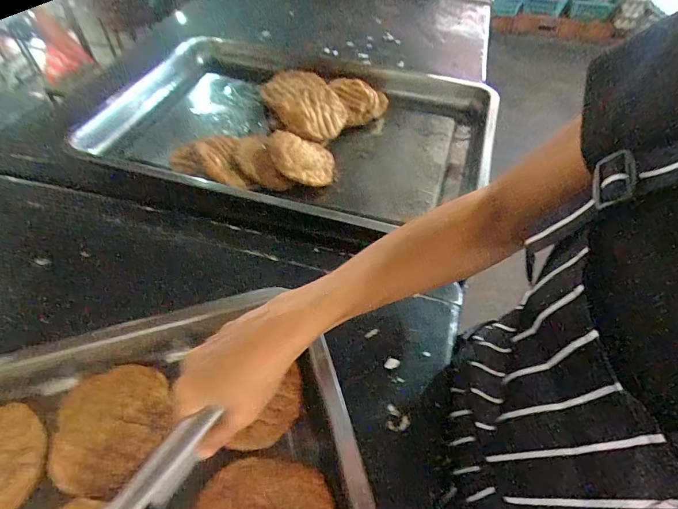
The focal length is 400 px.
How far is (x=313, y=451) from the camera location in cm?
36.5

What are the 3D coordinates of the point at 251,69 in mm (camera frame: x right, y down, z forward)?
(-199, -419, 900)

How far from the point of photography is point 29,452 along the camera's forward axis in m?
0.343

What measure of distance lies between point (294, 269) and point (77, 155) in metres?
0.351

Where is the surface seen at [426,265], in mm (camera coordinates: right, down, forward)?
(69, 9, 315)

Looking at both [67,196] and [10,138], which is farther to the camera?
[10,138]

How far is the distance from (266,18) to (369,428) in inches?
34.27

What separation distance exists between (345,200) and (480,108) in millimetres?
317

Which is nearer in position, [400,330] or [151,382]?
[151,382]

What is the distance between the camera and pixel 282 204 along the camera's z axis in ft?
1.639

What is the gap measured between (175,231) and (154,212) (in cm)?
5.1

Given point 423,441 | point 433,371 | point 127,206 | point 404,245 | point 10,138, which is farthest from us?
point 10,138

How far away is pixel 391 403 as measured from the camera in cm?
39.3

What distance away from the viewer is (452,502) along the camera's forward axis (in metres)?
0.349

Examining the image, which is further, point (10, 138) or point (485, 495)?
point (10, 138)

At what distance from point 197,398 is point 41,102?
2.198 metres

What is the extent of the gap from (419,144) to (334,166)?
16.2cm

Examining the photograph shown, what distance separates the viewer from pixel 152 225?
1.687 ft

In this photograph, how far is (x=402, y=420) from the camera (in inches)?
15.19

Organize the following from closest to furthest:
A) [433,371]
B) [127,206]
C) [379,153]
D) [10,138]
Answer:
[433,371] → [127,206] → [379,153] → [10,138]

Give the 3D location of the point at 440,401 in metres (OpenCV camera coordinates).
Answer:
(0.101, 0.145, 0.394)

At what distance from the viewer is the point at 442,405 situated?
1.283 ft

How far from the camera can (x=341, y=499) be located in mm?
349
